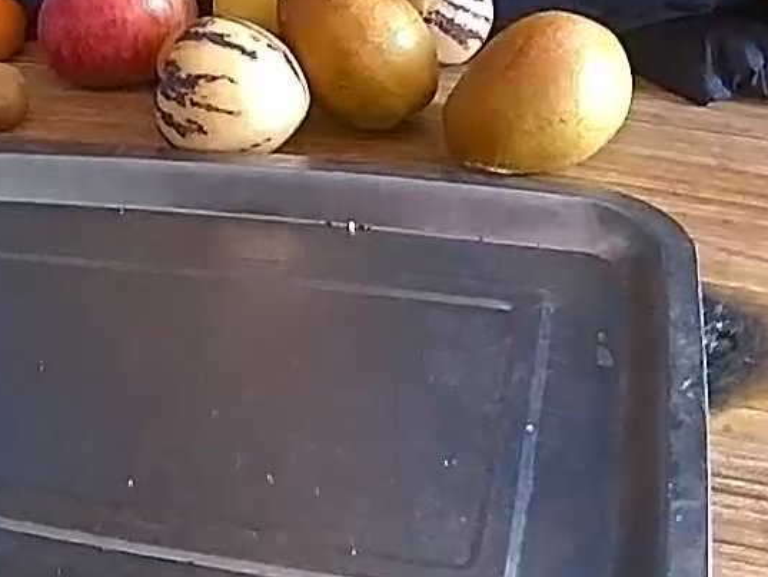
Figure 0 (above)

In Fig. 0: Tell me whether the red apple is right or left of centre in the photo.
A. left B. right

A.

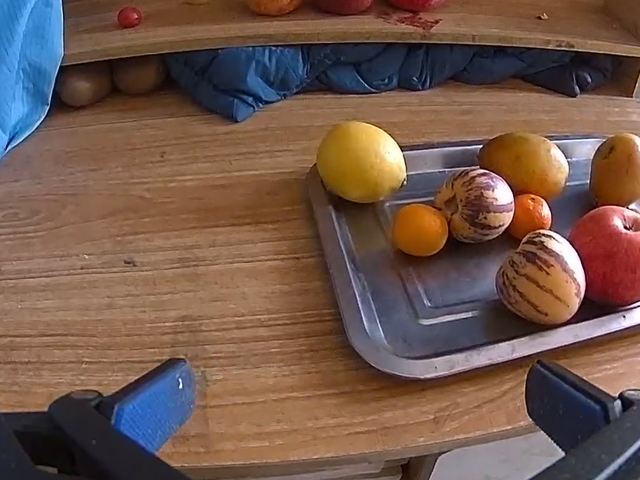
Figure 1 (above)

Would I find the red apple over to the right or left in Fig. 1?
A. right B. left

A.

